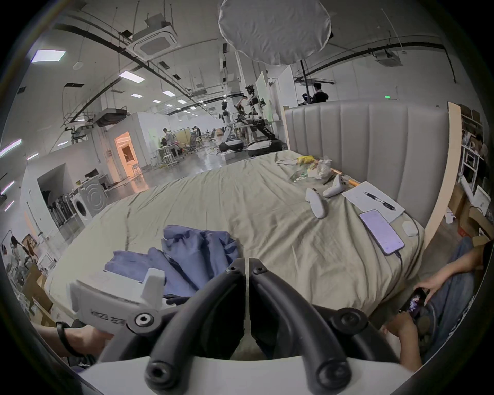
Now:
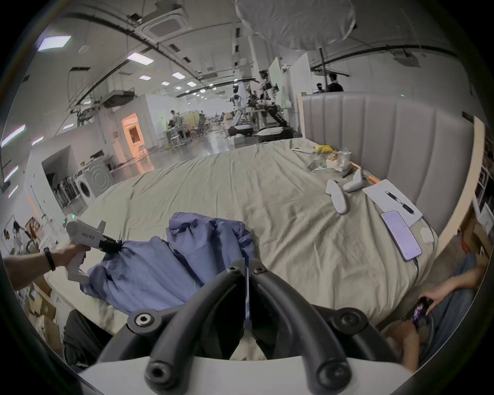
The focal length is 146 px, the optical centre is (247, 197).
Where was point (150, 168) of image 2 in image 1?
[144, 187]
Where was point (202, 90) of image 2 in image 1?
[193, 107]
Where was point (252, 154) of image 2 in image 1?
[239, 170]
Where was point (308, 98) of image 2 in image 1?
[290, 112]
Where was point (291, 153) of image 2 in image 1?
[275, 166]
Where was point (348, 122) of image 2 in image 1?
[326, 131]
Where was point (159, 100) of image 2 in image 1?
[151, 119]
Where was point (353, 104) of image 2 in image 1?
[330, 114]
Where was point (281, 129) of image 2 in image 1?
[269, 142]
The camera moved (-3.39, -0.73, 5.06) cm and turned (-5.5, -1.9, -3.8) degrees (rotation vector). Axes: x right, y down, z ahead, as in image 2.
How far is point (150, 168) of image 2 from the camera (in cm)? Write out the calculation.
In image 1: (144, 187)
Lens distortion: too large to triangulate
Estimated depth ≈ 332.1 cm
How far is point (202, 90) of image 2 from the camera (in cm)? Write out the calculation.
In image 1: (193, 107)
Lens distortion: too large to triangulate
Estimated depth ≈ 551.5 cm
